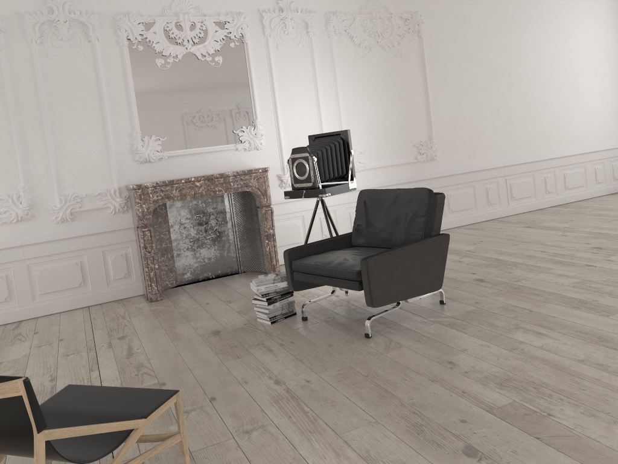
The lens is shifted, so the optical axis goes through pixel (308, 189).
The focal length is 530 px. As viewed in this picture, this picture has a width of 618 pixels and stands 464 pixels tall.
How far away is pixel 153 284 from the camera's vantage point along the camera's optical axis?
5589 millimetres

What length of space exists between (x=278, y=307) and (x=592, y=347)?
2.31m

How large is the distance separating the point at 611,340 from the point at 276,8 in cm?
511

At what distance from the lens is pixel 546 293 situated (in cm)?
429

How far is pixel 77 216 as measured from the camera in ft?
18.7

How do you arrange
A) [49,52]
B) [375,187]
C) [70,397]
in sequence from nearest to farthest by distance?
[70,397], [49,52], [375,187]

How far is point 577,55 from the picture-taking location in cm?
876

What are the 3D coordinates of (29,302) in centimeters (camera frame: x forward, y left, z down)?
(551, 289, 117)

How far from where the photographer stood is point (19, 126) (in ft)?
17.9

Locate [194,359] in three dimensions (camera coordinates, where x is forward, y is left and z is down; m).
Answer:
(3.80, 0.81, 1.21)

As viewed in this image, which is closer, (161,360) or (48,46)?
(161,360)

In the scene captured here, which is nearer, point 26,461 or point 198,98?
point 26,461

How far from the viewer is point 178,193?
5666 millimetres

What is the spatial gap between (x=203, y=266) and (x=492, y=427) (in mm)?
4446

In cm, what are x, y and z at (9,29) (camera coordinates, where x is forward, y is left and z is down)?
(541, 304, -161)

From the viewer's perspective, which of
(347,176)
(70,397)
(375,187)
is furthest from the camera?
(375,187)

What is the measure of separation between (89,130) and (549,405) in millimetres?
5014

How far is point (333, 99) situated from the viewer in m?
6.93

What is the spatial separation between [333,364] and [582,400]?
4.68ft

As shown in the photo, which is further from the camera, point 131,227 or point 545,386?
point 131,227

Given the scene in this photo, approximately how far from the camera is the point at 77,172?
5.69 meters

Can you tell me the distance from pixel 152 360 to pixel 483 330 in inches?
92.7

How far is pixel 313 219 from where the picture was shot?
5.16m
